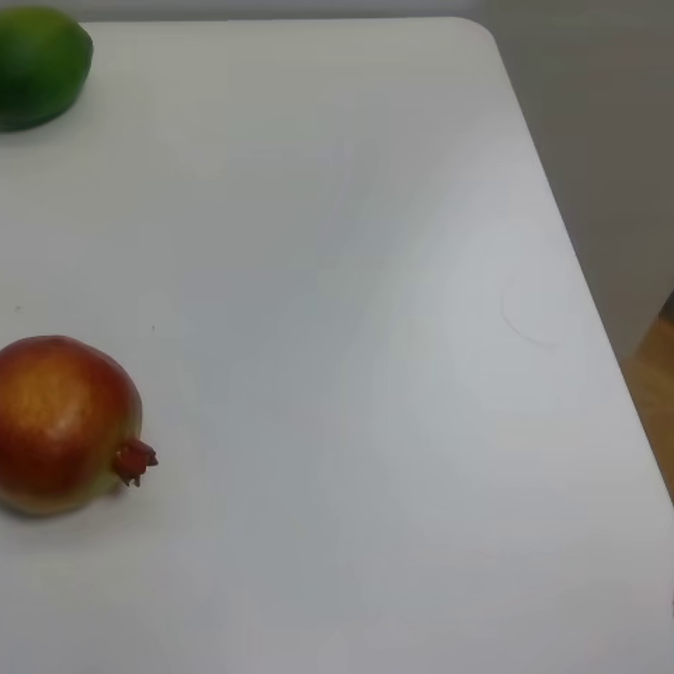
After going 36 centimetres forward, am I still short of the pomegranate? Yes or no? no
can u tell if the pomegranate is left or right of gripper left
